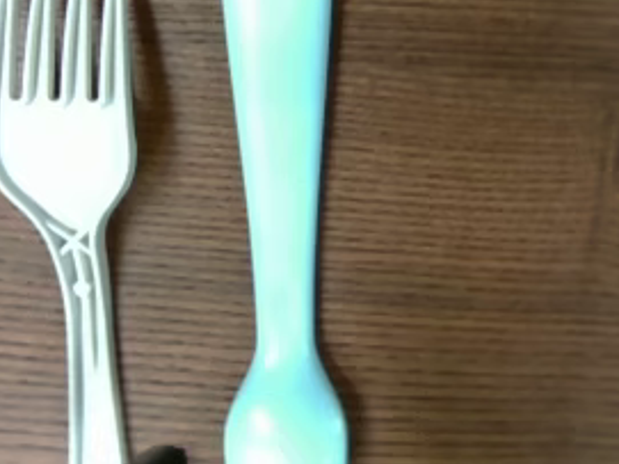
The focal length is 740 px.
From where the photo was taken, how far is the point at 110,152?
15.1 cm

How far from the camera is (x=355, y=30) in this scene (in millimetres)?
152

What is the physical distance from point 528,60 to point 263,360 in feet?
0.28

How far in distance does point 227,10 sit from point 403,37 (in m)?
0.04

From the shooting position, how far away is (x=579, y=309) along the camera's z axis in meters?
0.16

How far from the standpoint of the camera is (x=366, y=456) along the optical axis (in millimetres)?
170

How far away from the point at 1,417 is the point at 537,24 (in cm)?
14.3

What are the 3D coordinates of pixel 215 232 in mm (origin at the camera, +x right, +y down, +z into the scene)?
(-19, 0, 162)

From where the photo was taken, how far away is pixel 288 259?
16.0 cm

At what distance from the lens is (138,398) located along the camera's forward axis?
17.1 centimetres

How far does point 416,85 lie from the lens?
0.15 meters

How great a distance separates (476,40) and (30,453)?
132 mm

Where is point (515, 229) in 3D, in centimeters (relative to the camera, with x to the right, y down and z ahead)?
(4.5, 0.0, 15.7)

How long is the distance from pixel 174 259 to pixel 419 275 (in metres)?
0.05

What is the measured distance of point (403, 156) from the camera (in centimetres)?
15.6

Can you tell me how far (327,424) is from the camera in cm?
15.9

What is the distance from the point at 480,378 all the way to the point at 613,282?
0.04m

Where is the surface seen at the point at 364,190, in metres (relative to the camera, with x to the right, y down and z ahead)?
(0.012, -0.009, 0.158)
